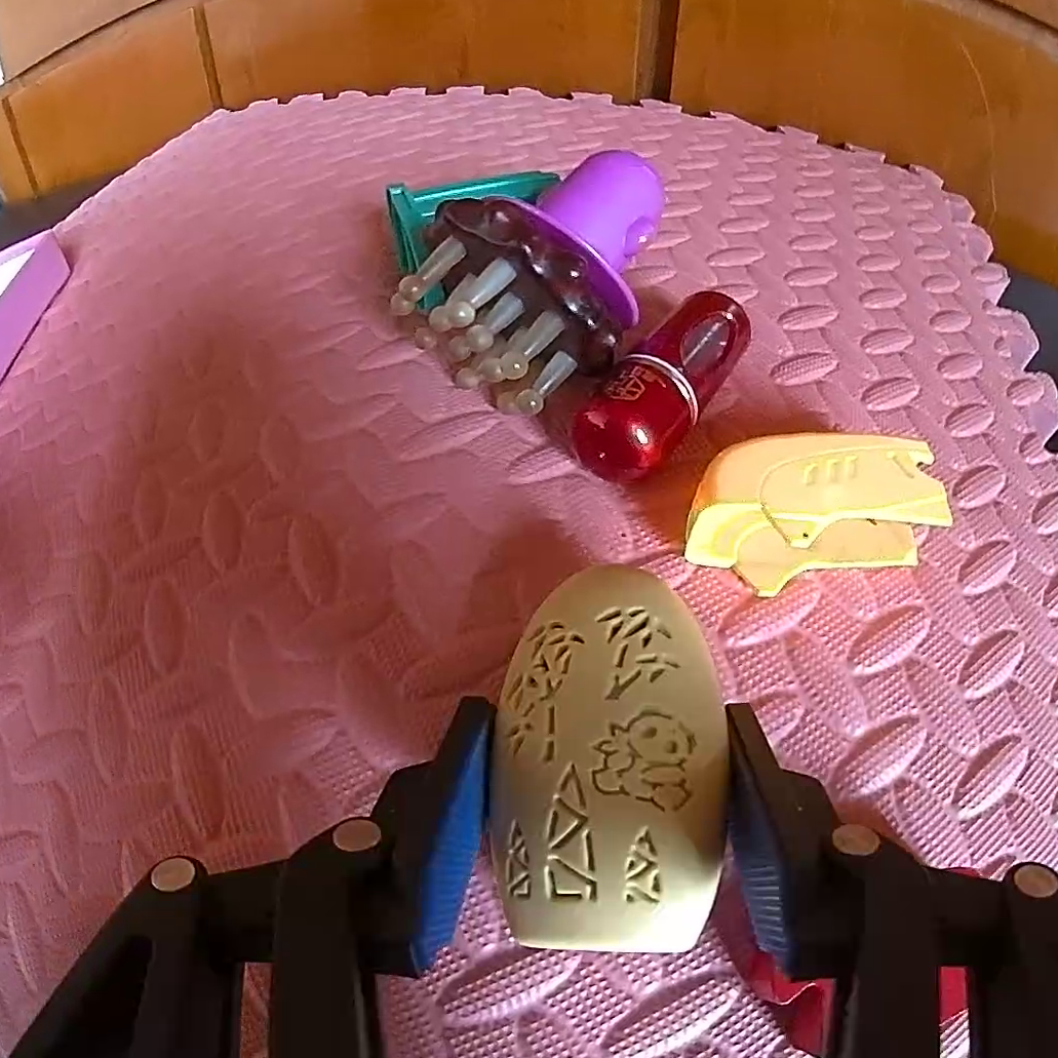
Please check if the red glossy bottle's width goes beyond 0.009 m. Write 1 for yes and 0 for no.
1
Compute the norm of the vector from the purple plastic cap at (604, 206) to the red glossy bottle at (661, 387). Roughly is fine.
0.05 m
